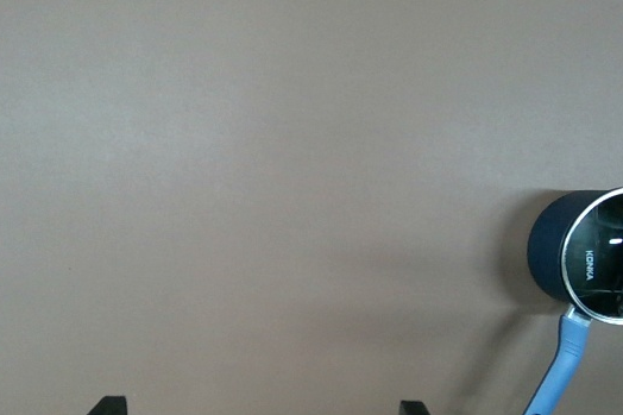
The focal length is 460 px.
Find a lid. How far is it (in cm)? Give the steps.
Location: (610, 238)
Endpoints: (615, 190), (615, 322)
Size in pixels = 322 - 190 = 132 px
True size ≈ 16.6 cm
Depth = focal length × true size / size in pixels = 460 × 16.6 / 132 = 57.8 cm
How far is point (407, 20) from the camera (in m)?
0.590
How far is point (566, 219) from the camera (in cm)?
57.2
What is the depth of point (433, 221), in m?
0.630
